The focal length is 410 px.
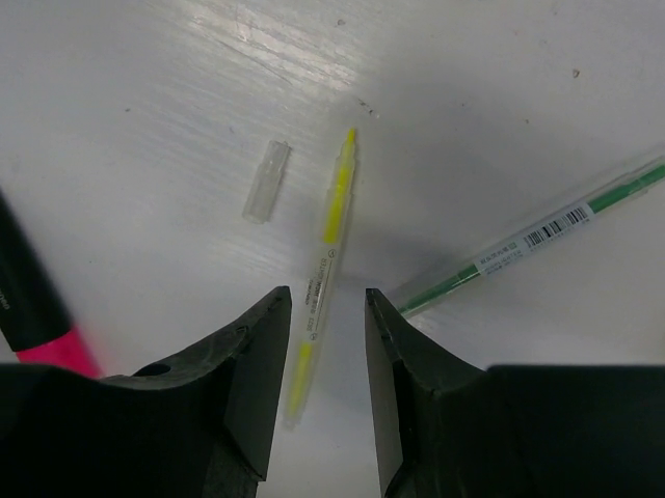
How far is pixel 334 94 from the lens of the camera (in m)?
0.155

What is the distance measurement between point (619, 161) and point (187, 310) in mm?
192

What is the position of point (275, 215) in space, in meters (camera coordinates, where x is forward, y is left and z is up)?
(0.171, 0.027, 0.013)

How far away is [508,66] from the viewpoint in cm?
14.8

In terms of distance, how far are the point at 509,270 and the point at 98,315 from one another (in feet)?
0.621

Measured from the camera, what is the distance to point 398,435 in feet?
0.219

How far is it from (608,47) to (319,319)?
15.4 centimetres

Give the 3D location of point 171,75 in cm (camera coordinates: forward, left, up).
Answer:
(15.6, 6.5, 6.6)

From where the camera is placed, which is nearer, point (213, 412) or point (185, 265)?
point (213, 412)

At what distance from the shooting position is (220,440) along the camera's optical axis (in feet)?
0.236

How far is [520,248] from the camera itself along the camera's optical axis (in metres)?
0.167

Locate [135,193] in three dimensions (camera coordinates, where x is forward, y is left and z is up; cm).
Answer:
(17.1, 8.7, 2.2)

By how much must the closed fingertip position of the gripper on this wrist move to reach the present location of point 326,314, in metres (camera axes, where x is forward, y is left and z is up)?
(0.035, 0.001, -0.012)

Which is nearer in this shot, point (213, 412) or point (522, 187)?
point (213, 412)

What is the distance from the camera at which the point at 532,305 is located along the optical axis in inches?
6.96

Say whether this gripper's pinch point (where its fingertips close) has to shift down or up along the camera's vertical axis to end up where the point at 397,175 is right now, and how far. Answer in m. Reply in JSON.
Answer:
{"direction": "up", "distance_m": 0.047}

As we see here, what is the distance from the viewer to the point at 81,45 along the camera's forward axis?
154mm

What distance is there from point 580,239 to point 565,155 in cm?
3.6

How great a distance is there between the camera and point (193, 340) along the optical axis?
193mm

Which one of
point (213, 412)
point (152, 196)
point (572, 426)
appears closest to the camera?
point (572, 426)

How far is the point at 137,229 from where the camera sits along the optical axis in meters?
0.176

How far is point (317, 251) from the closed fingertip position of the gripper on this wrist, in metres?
0.031

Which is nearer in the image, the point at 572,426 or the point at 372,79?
the point at 572,426

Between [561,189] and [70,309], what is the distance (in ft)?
0.736

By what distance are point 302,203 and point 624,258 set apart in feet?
0.445

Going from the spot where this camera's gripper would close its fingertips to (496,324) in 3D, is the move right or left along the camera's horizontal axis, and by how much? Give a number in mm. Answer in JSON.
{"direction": "right", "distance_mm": 75}

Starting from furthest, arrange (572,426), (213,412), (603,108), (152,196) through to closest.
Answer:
1. (152,196)
2. (603,108)
3. (213,412)
4. (572,426)
